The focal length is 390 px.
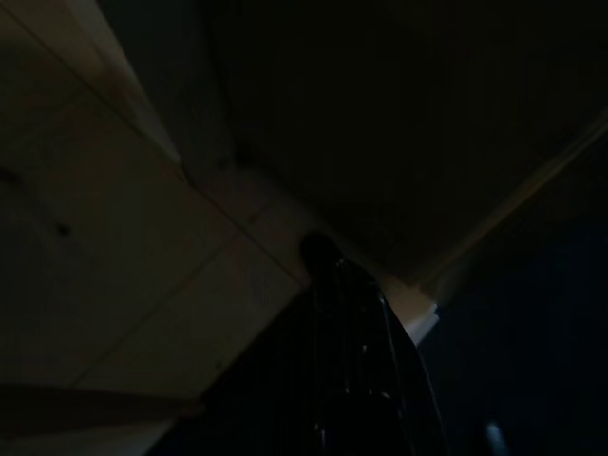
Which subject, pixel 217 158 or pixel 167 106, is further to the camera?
pixel 217 158

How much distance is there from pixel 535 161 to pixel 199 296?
565 mm

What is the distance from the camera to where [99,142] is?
2.691 feet

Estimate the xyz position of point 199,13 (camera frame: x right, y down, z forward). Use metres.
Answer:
(-0.141, -0.279, 0.495)

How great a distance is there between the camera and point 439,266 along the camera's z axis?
0.55 m

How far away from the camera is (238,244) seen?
0.73 meters

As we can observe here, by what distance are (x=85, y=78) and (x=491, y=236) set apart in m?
0.89

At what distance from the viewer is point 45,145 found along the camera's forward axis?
32.00 inches

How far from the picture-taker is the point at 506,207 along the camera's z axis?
38.1 centimetres

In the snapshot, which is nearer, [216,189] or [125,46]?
[125,46]

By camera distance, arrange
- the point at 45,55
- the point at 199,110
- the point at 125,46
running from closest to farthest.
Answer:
the point at 125,46
the point at 199,110
the point at 45,55

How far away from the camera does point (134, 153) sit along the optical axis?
0.81 m

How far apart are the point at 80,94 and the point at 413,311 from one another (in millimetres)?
843

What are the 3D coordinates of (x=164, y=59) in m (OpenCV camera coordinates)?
(-0.190, -0.224, 0.504)

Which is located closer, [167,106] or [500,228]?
[500,228]

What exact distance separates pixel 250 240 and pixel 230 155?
7.66 inches

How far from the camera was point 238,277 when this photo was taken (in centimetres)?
70.6

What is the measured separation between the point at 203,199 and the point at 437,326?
19.83 inches

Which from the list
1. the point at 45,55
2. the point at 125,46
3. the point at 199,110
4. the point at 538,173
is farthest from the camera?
the point at 45,55

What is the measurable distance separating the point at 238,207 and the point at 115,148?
30.9 cm

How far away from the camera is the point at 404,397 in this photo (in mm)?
64

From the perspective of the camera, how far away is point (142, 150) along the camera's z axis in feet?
2.67

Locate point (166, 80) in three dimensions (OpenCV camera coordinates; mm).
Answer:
(-197, -206, 530)
